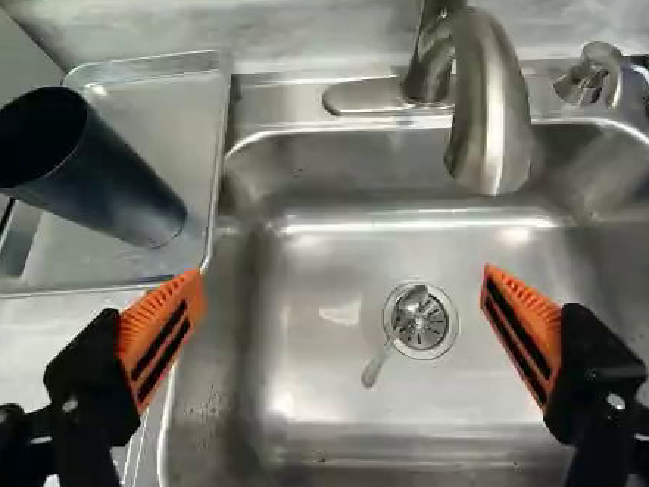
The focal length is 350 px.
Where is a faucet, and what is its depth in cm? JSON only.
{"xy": [490, 149], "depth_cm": 20.0}
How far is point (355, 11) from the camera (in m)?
0.438
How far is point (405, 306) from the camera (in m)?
0.550
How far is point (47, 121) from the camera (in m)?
0.282
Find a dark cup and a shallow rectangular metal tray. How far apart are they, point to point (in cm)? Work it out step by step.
Dark cup: pixel (46, 150), depth: about 29.4 cm
Shallow rectangular metal tray: pixel (164, 102), depth: about 48.4 cm
Gap across the image: about 9.0 cm
Depth gap = 48.4 - 29.4 = 19.0 cm
Straight-line distance = sqrt(gap across the image^2 + depth gap^2) = sqrt(9.0^2 + 19.0^2) = 21.0 cm
